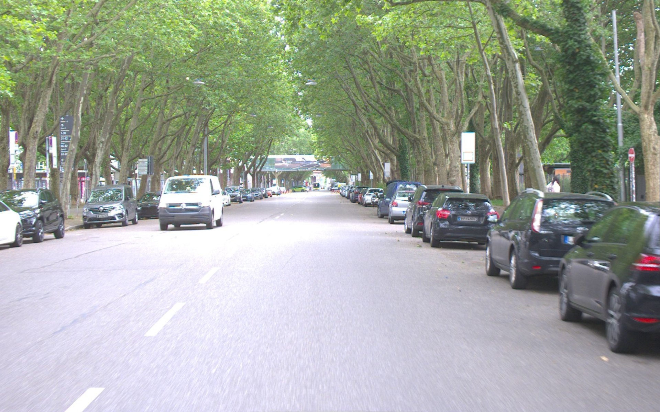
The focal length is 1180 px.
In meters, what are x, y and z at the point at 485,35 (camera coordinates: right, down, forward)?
(6.45, -6.74, 48.12)

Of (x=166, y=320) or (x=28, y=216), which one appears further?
(x=28, y=216)

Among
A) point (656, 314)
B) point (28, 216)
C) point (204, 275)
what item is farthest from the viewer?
point (28, 216)

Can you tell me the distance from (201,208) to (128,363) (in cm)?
3178

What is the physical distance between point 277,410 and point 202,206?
33799 millimetres

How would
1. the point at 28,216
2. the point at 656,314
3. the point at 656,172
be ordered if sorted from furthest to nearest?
the point at 656,172 > the point at 28,216 > the point at 656,314

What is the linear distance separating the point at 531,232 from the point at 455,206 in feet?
39.8

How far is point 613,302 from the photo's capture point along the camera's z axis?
11.7 m

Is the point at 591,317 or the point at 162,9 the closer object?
the point at 591,317

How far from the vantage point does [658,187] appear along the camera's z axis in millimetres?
47627

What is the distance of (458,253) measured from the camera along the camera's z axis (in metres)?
26.8

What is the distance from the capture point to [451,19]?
39982mm

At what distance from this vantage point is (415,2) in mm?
34510

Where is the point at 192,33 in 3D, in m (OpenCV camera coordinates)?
(-6.41, -7.97, 55.93)

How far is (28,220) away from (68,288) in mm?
15105

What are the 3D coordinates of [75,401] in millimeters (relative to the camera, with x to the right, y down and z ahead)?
(-1770, 1391, 8268)

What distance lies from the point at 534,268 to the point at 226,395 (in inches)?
388

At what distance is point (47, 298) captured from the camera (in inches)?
615

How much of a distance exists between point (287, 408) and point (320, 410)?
0.26 meters

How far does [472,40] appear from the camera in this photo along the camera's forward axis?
48.6 m

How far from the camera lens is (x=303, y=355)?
414 inches

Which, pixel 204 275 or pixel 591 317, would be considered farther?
pixel 204 275

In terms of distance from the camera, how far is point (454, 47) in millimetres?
50361
